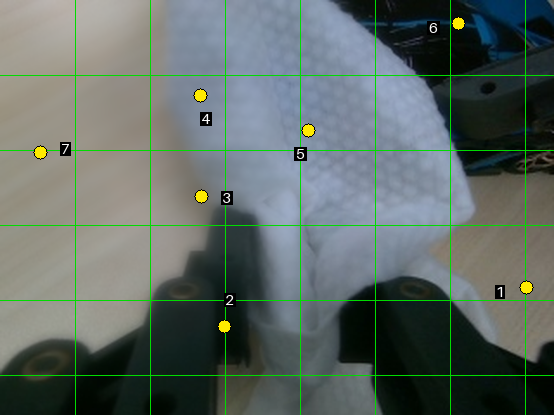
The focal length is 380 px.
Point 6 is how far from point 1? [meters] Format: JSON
{"estimate_m": 0.085}
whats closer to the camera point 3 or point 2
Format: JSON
{"estimate": "point 2"}
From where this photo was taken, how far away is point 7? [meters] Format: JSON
{"estimate_m": 0.111}
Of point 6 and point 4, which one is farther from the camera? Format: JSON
{"estimate": "point 6"}
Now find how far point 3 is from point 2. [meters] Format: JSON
{"estimate_m": 0.059}
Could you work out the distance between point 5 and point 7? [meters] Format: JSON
{"estimate_m": 0.085}
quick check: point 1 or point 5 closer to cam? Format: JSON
{"estimate": "point 5"}
